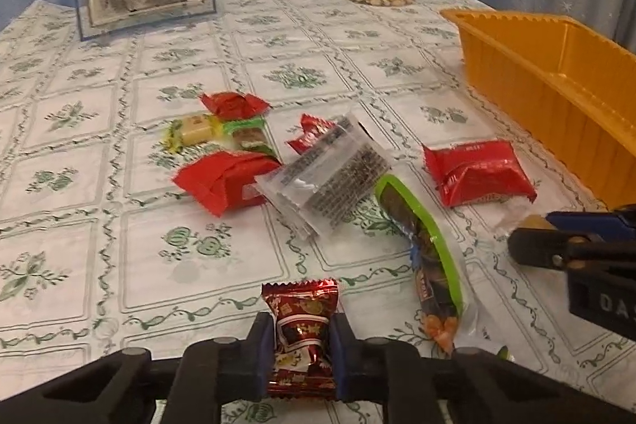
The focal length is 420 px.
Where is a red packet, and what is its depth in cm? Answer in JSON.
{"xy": [218, 180], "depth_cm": 21.8}
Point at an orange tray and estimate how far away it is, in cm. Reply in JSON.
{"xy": [604, 128], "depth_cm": 20.0}
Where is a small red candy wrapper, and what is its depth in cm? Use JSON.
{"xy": [476, 170], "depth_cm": 22.2}
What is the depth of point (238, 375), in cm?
9.1
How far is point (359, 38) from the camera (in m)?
0.417
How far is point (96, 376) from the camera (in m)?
0.082
